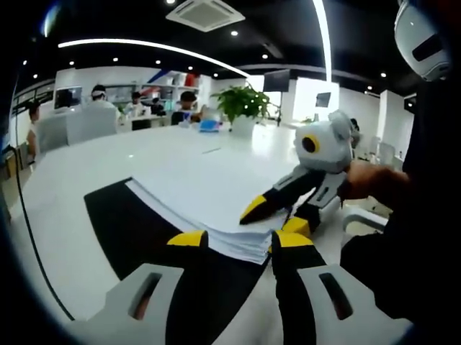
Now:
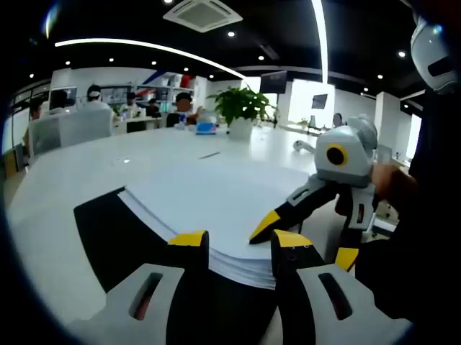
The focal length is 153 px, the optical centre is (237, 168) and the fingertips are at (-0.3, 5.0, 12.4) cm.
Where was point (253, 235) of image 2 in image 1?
[243, 216]
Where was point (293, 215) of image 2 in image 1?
[278, 199]
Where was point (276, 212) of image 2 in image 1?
[264, 196]
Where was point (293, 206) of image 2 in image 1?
[278, 191]
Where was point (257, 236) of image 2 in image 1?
[246, 217]
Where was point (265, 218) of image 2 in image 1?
[253, 202]
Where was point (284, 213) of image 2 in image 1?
[270, 197]
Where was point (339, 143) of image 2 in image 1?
[311, 133]
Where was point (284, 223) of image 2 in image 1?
[270, 205]
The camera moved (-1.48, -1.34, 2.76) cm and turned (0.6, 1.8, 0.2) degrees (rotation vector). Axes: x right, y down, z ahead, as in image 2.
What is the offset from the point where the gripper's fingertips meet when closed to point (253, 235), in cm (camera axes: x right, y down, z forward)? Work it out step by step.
In image 1: (243, 216)
Lens distortion: too large to triangulate
Depth ≈ 17.2 cm
Right of the camera ≈ 2.0 cm
Down from the camera ≈ 8.2 cm
Offset = (right, down, depth) − fingertips = (2.0, 8.2, 17.2) − (-0.3, 5.0, 12.4) = (2.3, 3.2, 4.8) cm
If I closed now, would that point be between the fingertips? no
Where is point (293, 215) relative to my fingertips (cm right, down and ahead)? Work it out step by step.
In image 1: (278, 199)
Lens distortion: too large to triangulate
Depth ≈ 17.5 cm
Right of the camera ≈ 7.0 cm
Down from the camera ≈ 5.8 cm
Offset = (right, down, depth) − fingertips = (7.0, 5.8, 17.5) − (-0.3, 5.0, 12.4) = (7.3, 0.8, 5.1) cm
If I closed now, would that point be between the fingertips? no
